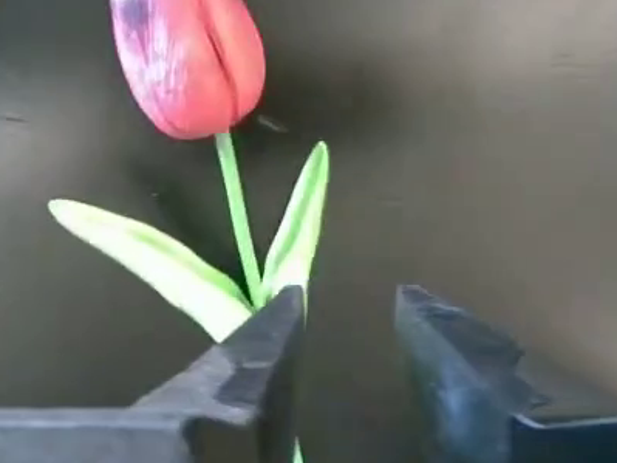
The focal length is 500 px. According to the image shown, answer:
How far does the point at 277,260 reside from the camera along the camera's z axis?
16.7cm

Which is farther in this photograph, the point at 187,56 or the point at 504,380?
the point at 187,56

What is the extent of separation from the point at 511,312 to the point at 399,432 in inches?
2.87

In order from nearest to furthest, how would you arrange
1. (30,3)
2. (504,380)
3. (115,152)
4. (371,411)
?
(504,380)
(30,3)
(115,152)
(371,411)

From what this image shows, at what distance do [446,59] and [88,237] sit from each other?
0.391 feet

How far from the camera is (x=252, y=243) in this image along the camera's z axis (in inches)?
6.79

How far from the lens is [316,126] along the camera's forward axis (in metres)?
0.161

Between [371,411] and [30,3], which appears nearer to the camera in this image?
[30,3]

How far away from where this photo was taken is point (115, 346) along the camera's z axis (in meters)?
0.184

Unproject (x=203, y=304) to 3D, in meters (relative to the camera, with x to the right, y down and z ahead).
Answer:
(-0.030, 0.021, 0.145)

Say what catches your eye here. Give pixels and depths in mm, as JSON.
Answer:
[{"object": "dark red tulip", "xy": [187, 36], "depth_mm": 108}]

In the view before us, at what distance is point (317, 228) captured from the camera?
0.166m

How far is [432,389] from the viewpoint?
0.278 ft

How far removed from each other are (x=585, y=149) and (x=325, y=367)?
127 millimetres

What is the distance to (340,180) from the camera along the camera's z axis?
0.170m

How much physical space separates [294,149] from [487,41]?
7.1cm

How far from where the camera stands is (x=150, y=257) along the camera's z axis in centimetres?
13.5

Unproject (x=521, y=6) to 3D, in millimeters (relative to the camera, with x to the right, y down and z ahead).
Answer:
(67, -70, 155)
